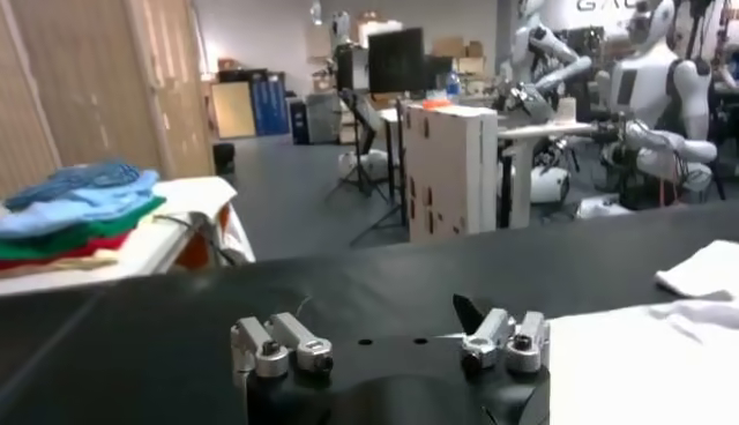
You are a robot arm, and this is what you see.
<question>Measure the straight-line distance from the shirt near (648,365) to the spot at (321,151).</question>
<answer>Estimated: 5.44 m.</answer>
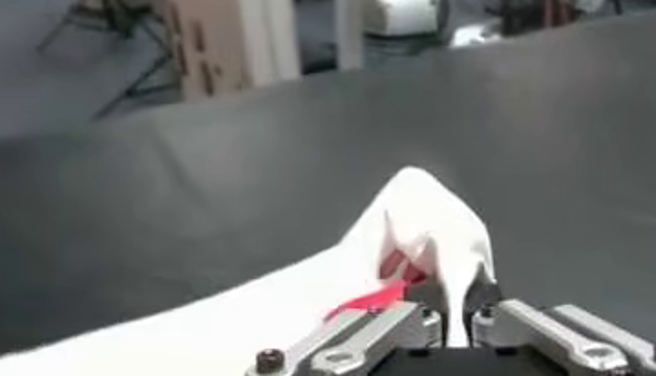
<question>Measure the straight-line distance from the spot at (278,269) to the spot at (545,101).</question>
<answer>Estimated: 0.29 m.</answer>
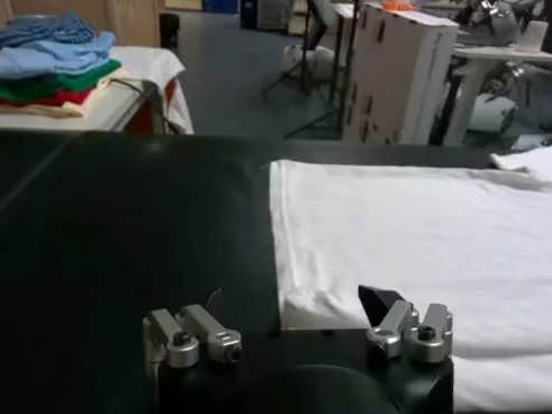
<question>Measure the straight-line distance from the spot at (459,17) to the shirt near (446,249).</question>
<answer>Estimated: 3.12 m.</answer>
